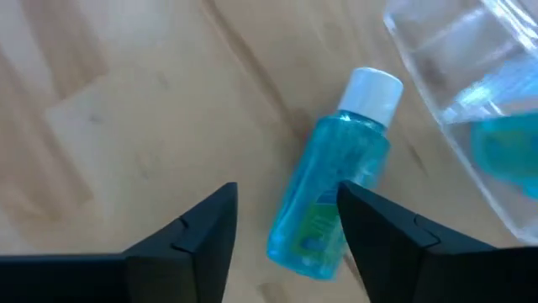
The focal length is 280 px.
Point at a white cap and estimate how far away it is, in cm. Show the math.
Location: (371, 98)
Endpoints: (347, 85), (398, 104)
Apparent size = √((398 − 347)² + (104 − 85)²) = 54 px
True size ≈ 2.3 cm
Depth = focal length × true size ÷ apparent size = 280 × 2.3 ÷ 54 = 11.9 cm
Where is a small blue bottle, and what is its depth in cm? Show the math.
Location: (348, 146)
Endpoints: (293, 271), (382, 71)
Apparent size = √((382 − 293)² + (271 − 71)²) = 219 px
True size ≈ 9.1 cm
Depth = focal length × true size ÷ apparent size = 280 × 9.1 ÷ 219 = 11.6 cm
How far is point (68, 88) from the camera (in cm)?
13.6
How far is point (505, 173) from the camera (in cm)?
12.1
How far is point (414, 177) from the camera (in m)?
0.14
